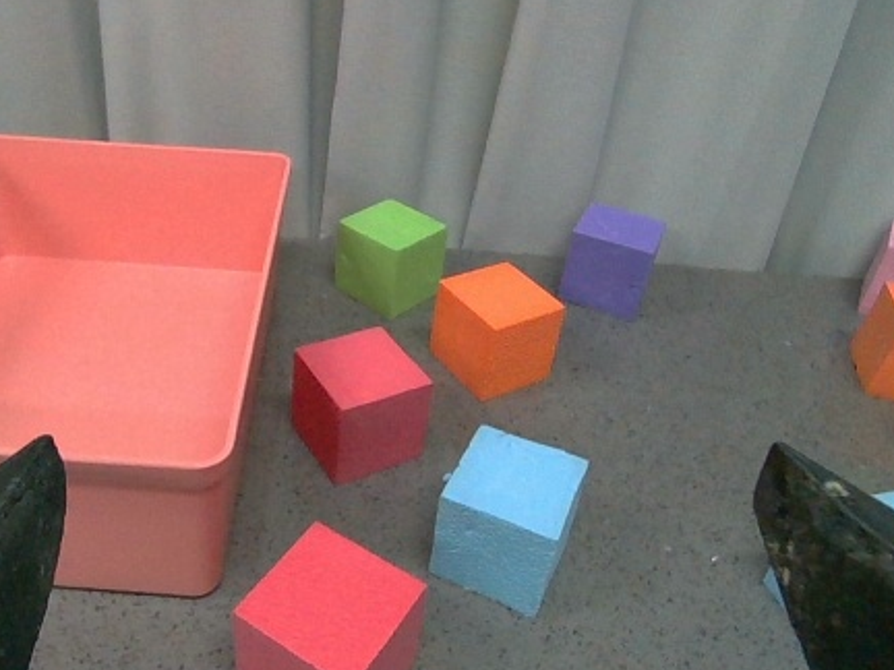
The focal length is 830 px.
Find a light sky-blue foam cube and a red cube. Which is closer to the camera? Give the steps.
Light sky-blue foam cube: pixel (505, 513), depth ≈ 38.8 cm
Red cube: pixel (325, 627), depth ≈ 33.2 cm
Comparison: 33.2 < 38.8
Closer: red cube
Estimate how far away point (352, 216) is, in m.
0.638
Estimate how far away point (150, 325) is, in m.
0.594
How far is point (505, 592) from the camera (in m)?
0.410
